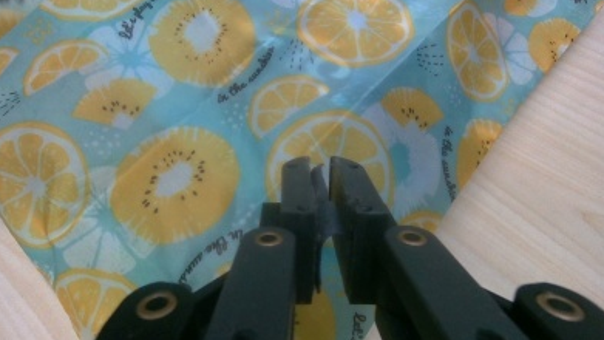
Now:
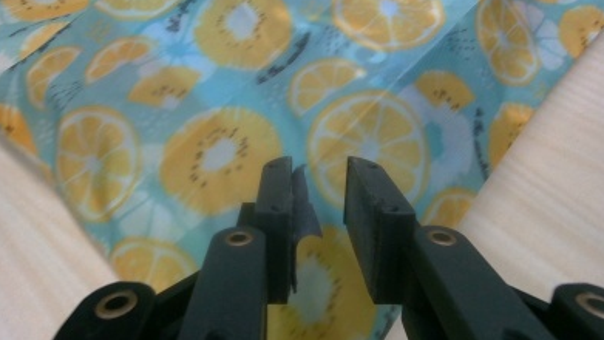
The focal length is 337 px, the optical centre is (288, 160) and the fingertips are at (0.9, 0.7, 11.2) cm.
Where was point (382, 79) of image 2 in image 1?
[346, 98]
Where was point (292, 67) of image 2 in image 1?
[254, 84]
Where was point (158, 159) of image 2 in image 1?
[108, 184]
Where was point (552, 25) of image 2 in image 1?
[522, 38]
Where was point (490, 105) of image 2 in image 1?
[458, 123]
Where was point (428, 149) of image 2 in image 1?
[393, 171]
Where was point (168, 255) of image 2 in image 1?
[116, 287]
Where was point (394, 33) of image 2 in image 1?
[361, 48]
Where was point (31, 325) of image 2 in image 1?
out of view
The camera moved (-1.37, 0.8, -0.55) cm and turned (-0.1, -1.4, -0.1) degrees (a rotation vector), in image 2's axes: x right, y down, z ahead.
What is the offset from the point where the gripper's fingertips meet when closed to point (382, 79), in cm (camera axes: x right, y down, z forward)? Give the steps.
Match in image 1: (346, 98)
Lens distortion: small
Without the rotation = (346, 98) rotated by (0.1, 1.4, 0.1) degrees = (355, 97)
Disparity in x = 355 - 382 = -27 px
Pixels from centre = 355 - 288 = 67 px
Depth = (focal length * move right - pixels from centre * move ahead) / disparity = (337 * (-1.37) - 67 * (-0.55)) / (-27) = (-461.69 - (-36.85)) / (-27) = -424.84 / (-27) = 15.7 cm
Right of the camera = (x - centre x) * depth / focal length = (382 - 288) * 15.7 / 337 = 4.4 cm
Down from the camera = (y - centre y) * depth / focal length = (79 - 160) * 15.7 / 337 = -3.8 cm
Offset = (right, down, depth) - fingertips = (4.4, -3.8, 15.7) - (0.9, 0.7, 11.2) = (3.5, -4.5, 4.5) cm
Is that point where the fingertips would close? no
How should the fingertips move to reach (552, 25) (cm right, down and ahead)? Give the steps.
Match in image 1: (522, 38)
Lens distortion: small
Without the rotation = (522, 38) rotated by (0.1, 1.4, 0.1) degrees = (535, 36)
Disparity in x = 535 - 552 = -17 px
Pixels from centre = 535 - 288 = 247 px
Depth = (focal length * move right - pixels from centre * move ahead) / disparity = (337 * (-1.37) - 247 * (-0.55)) / (-17) = (-461.69 - (-135.85)) / (-17) = -325.84 / (-17) = 19.2 cm
Right of the camera ~ 15.2 cm
Down from the camera ~ -7.8 cm
Offset = (right, down, depth) - fingertips = (15.2, -7.8, 19.2) - (0.9, 0.7, 11.2) = (14.3, -8.5, 8.0) cm
Is that point where the fingertips would close? no
